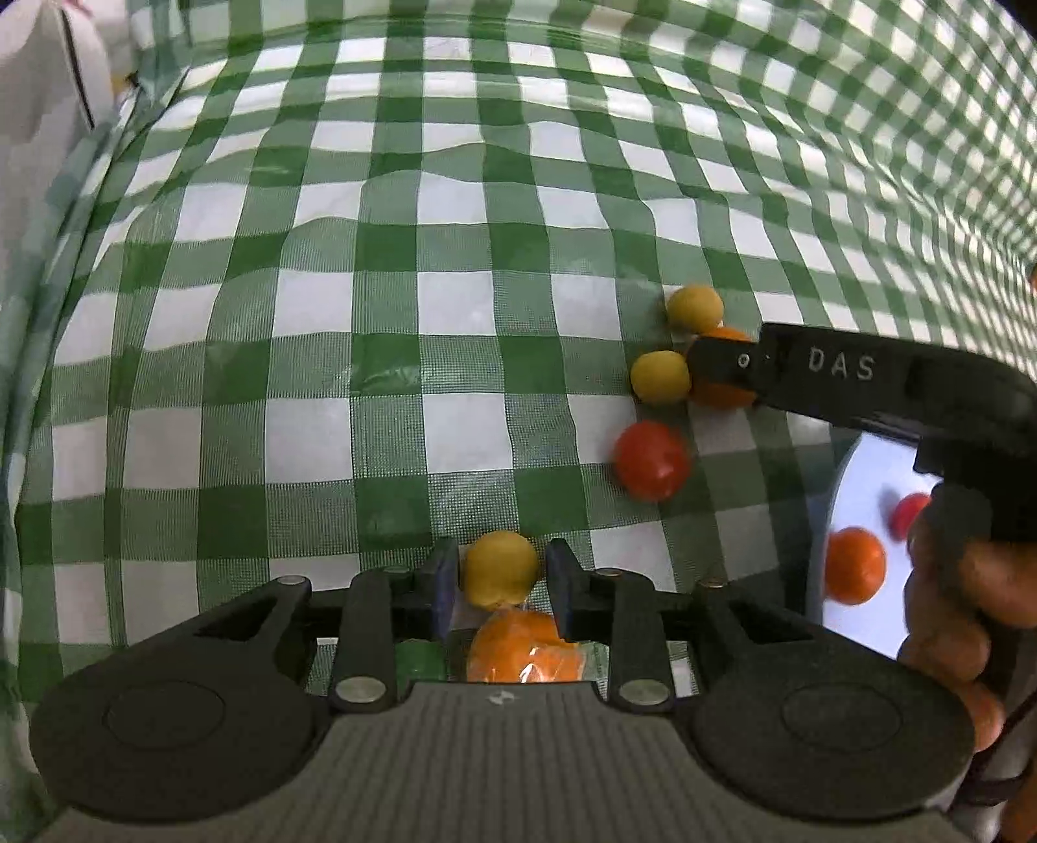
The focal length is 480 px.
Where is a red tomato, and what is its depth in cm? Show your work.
Pixel: (653, 463)
Edges: (633, 425), (669, 496)
Apparent size = √((669 − 633)² + (496 − 425)²) = 80 px
Physical size ≈ 3.2 cm
Distance from the camera = focal length × physical size ÷ apparent size = 480 × 3.2 ÷ 80 = 19.2 cm
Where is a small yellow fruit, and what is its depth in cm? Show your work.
Pixel: (660, 379)
Edges: (656, 352), (663, 404)
Apparent size = √((663 − 656)² + (404 − 352)²) = 52 px
Physical size ≈ 2.3 cm
Distance from the camera = focal length × physical size ÷ apparent size = 480 × 2.3 ÷ 52 = 21.2 cm
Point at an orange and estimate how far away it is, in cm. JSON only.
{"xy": [855, 560], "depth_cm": 17.3}
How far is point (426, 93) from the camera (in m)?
0.243
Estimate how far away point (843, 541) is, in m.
0.180
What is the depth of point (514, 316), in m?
0.207
